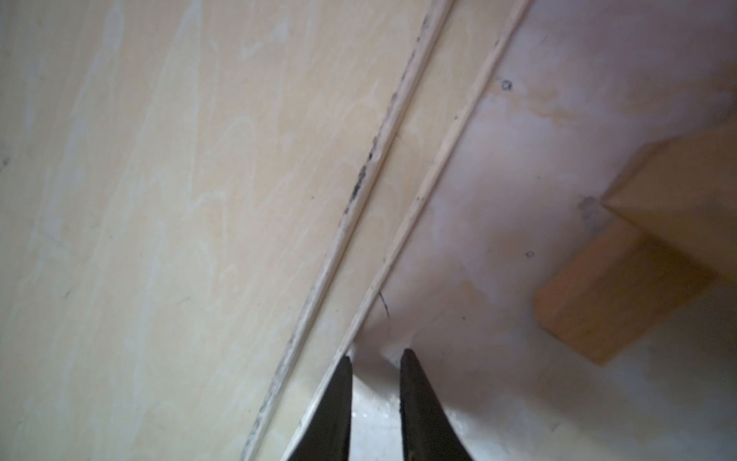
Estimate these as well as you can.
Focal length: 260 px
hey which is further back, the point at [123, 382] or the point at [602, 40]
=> the point at [123, 382]
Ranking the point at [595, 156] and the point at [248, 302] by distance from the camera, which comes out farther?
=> the point at [248, 302]
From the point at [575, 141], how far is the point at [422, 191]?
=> 0.048 meters
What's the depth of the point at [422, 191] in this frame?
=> 0.089 meters
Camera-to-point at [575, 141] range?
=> 0.080 meters
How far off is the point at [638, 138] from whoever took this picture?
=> 0.076 meters
